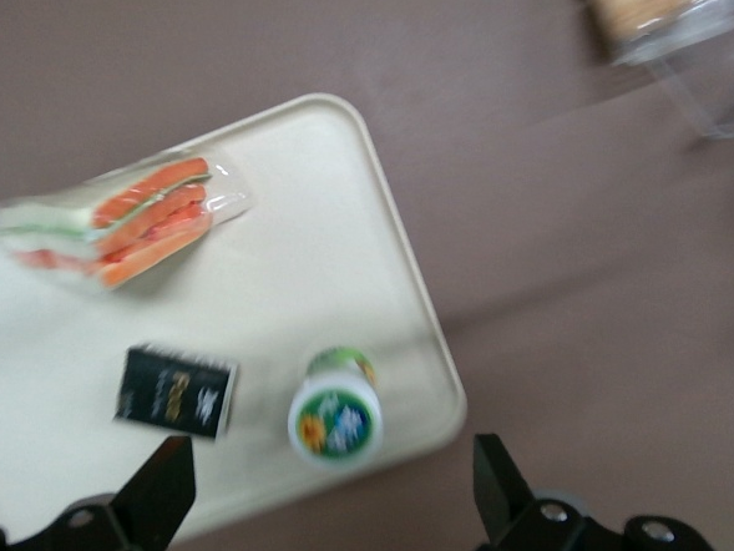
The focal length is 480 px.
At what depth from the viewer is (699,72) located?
33.7cm

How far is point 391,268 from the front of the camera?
34.8cm

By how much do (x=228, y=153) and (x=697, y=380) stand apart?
0.387 meters

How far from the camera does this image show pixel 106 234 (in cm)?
24.9

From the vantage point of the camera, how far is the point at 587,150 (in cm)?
34.2

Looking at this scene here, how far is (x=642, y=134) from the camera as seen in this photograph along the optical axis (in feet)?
1.120

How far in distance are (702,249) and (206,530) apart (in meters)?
0.431

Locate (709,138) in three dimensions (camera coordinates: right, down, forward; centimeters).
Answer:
(24.7, -9.8, 34.2)

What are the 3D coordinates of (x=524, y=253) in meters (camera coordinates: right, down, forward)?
(0.115, -0.016, 0.350)

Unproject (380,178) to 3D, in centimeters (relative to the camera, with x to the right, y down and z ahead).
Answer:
(1.0, -6.8, 33.8)

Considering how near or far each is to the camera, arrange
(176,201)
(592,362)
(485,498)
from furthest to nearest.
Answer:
(592,362), (176,201), (485,498)

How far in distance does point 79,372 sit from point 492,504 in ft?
1.123

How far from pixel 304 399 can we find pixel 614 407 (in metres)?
0.244

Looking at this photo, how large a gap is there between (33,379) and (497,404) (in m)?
0.348

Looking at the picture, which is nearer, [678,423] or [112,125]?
[112,125]

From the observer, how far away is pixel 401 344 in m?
0.354

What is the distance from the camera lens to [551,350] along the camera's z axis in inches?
14.09

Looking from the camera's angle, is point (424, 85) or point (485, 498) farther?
point (424, 85)

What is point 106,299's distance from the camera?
349 millimetres

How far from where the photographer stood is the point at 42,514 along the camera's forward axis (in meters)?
0.366

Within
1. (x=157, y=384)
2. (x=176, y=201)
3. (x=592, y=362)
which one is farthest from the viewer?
(x=592, y=362)

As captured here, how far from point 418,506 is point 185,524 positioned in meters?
0.180

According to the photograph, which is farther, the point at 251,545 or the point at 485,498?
the point at 251,545
